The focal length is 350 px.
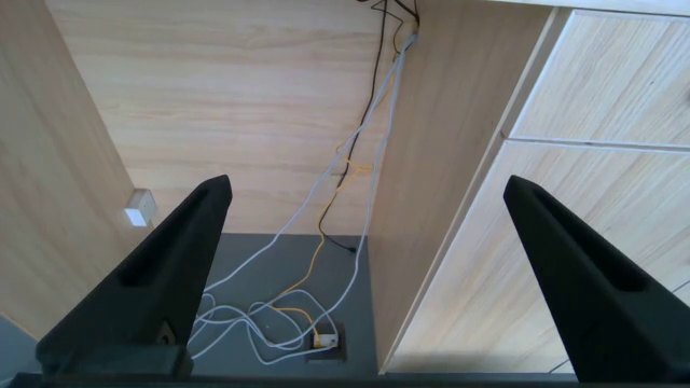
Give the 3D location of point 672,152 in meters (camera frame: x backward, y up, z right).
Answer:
(-0.372, 0.055, 0.328)

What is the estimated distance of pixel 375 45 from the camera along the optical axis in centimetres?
78.2

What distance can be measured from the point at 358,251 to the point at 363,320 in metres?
0.225

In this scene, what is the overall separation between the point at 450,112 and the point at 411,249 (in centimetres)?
28.6

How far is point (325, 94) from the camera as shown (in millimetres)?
866

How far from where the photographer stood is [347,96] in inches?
34.14

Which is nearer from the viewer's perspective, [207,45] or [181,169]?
[207,45]

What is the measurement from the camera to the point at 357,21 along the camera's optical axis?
2.450 feet

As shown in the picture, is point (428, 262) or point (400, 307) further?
point (400, 307)

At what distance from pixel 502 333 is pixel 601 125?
19.93 inches

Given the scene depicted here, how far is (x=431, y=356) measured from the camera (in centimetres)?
82.2

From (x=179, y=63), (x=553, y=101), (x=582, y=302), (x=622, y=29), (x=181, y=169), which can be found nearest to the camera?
(x=582, y=302)

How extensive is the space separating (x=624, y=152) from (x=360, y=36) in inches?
22.03

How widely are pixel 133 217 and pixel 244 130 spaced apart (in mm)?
422

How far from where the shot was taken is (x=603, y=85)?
312mm

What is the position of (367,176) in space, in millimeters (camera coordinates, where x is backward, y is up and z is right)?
(-1050, 85, 62)

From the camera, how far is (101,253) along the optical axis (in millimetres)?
932

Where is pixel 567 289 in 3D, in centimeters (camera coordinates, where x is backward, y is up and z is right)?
(-9.0, -2.0, 5.4)

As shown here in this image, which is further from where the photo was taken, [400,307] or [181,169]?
[181,169]

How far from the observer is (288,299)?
1094 mm

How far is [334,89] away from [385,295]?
52.2cm

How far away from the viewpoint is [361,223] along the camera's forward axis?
1.196 metres

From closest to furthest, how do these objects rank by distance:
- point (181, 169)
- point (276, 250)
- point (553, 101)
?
point (553, 101) → point (181, 169) → point (276, 250)
